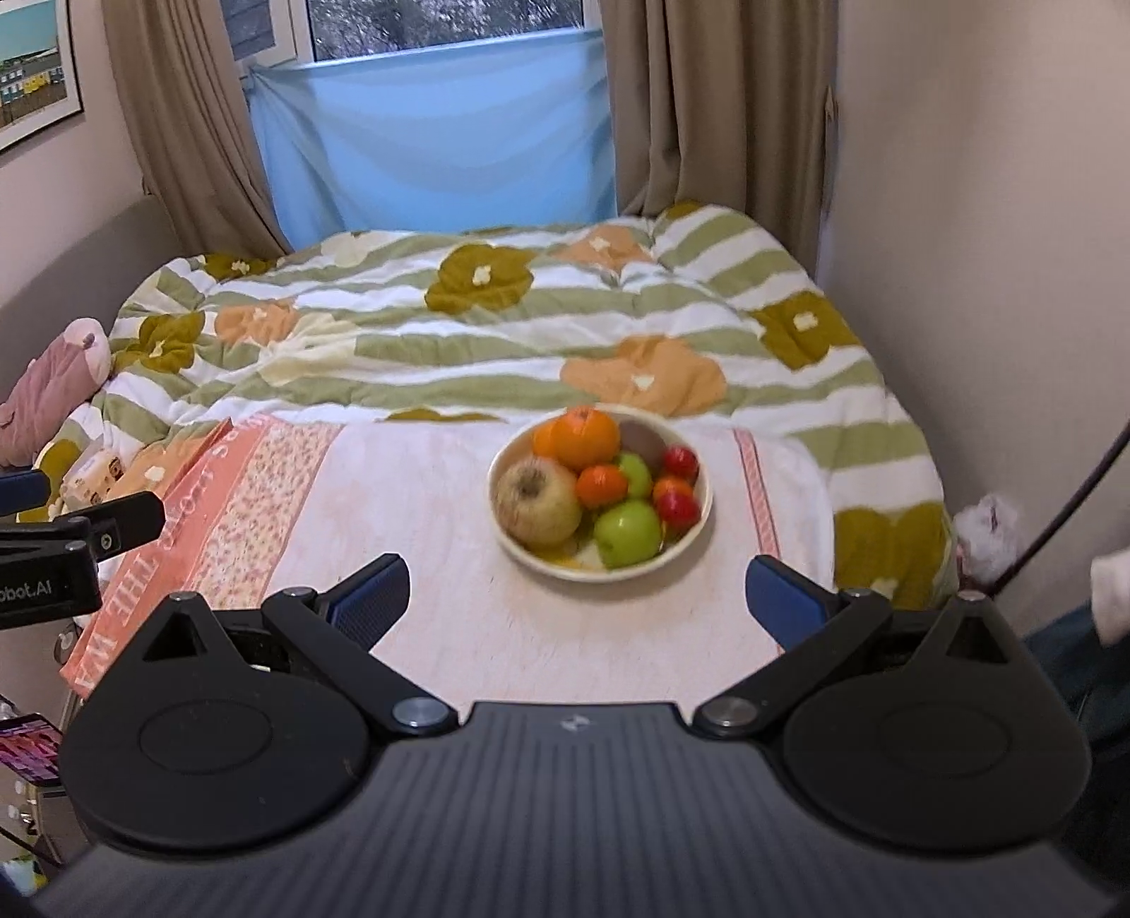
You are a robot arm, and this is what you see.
The span of the large orange at x=586, y=438 from edge to edge is 5.4 centimeters.
The distance from the camera to the large orange at x=586, y=438 comes out to 42.4 centimeters.
